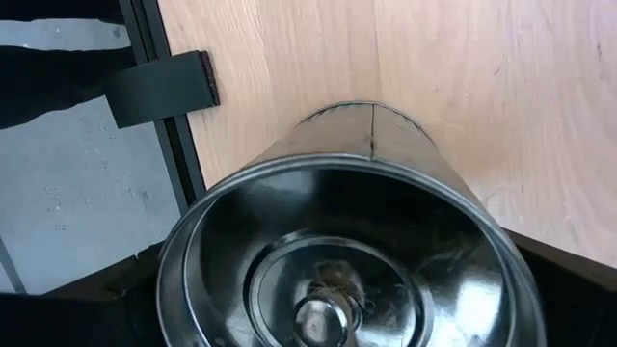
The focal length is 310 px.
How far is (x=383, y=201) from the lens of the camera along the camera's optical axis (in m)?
0.072

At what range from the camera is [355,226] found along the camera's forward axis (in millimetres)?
75

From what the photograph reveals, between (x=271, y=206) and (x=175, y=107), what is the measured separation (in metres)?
0.093

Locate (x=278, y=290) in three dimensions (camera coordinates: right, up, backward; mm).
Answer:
(-9, -30, -81)

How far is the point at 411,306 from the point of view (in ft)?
0.255

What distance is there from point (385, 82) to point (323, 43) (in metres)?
0.030

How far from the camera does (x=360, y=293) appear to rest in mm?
77

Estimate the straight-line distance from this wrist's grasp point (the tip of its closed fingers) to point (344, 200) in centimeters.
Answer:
3.9

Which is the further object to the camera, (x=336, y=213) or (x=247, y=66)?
(x=247, y=66)

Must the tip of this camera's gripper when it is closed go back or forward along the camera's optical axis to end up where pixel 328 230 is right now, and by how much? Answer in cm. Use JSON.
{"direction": "back", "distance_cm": 3.3}

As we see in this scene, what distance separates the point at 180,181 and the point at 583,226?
0.183m

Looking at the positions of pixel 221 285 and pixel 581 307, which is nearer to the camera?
pixel 581 307

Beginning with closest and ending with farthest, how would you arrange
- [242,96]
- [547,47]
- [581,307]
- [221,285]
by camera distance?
[581,307] < [221,285] < [547,47] < [242,96]

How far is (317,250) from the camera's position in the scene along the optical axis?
77mm

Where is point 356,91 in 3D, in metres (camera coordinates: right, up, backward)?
(0.019, 0.035, -0.130)

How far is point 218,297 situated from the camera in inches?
3.30

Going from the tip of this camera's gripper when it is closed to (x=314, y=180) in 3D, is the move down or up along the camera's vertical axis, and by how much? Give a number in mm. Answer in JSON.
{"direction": "up", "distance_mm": 17}

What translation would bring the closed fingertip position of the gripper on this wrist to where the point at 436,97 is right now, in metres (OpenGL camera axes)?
(0.039, 0.050, -0.015)

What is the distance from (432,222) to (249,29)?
10.8 cm

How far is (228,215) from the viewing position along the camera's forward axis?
77 mm

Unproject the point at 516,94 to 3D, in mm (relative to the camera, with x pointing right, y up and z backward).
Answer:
(78, 31, -118)

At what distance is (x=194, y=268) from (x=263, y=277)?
0.018 m

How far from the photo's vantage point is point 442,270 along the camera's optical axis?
7.5 cm

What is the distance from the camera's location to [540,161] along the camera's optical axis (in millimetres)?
123

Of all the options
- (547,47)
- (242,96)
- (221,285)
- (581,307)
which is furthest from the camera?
(242,96)

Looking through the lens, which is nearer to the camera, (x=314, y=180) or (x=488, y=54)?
(x=314, y=180)
